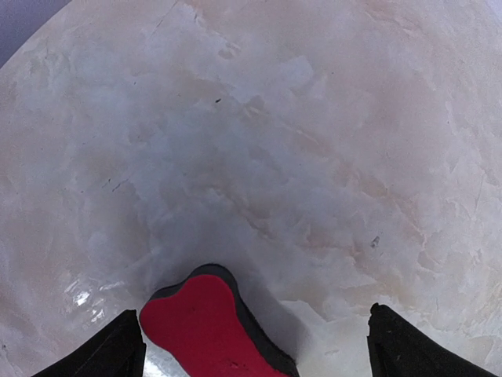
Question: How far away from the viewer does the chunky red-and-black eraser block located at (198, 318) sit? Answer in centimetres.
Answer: 8.8

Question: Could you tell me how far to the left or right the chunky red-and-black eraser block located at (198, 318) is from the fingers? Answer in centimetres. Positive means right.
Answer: -2.0

